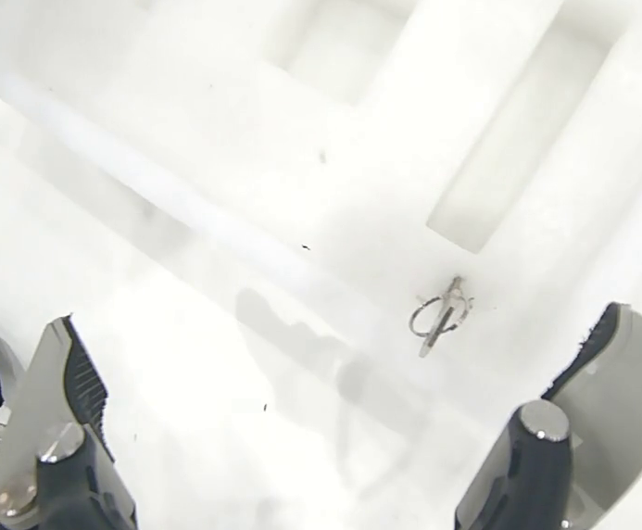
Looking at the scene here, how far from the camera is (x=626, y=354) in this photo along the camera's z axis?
0.258ft

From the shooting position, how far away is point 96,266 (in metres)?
0.243

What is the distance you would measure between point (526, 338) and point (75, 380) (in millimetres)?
142

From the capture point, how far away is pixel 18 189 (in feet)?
0.847

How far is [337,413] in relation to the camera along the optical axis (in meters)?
0.207

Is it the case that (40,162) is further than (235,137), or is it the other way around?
(40,162)

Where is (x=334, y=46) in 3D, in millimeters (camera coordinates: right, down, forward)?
(4, -89, 185)

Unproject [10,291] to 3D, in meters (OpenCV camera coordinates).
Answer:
(-0.186, 0.016, 0.257)

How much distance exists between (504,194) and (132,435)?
0.219m

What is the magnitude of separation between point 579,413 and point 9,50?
277mm

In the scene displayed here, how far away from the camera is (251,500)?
21.5 centimetres

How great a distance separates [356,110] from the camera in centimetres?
18.0

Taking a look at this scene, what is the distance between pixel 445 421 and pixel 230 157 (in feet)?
0.488

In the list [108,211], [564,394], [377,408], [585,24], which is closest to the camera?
[564,394]

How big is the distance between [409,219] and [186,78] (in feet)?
0.378

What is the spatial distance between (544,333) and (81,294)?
23.2cm

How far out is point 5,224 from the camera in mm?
260

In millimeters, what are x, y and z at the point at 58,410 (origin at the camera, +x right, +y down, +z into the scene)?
(-54, 30, 87)

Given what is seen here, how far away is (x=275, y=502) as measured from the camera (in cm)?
21.2

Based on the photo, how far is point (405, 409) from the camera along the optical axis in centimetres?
20.0

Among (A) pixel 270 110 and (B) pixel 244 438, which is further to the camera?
(B) pixel 244 438

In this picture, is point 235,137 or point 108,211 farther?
point 108,211

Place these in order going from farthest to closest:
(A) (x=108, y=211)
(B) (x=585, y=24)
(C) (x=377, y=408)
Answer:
(A) (x=108, y=211), (C) (x=377, y=408), (B) (x=585, y=24)
